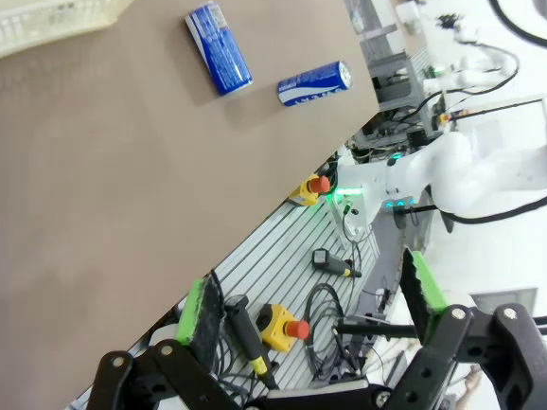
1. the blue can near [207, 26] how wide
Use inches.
I'd say 2.1 in.
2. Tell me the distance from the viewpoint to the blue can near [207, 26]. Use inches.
Maybe 16.9 in.
